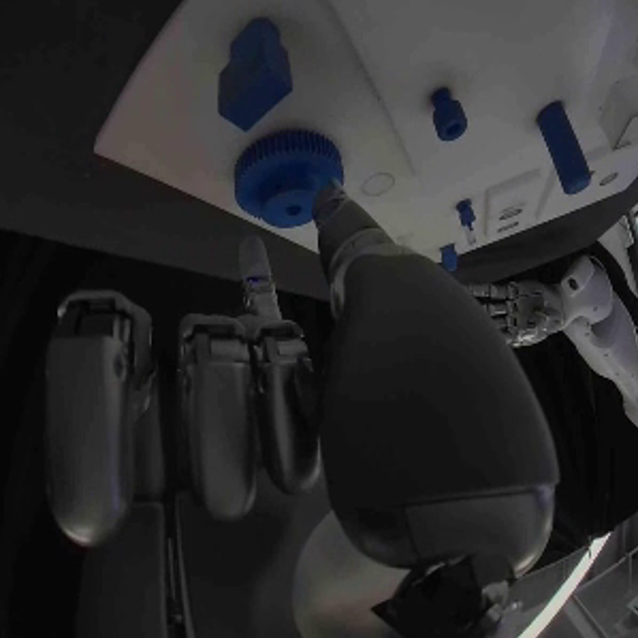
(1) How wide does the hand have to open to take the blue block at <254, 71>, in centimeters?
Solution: 2.6 centimeters
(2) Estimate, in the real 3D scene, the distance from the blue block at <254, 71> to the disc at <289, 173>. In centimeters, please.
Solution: 6.2 centimeters
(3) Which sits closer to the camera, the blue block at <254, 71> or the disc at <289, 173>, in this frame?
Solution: The blue block
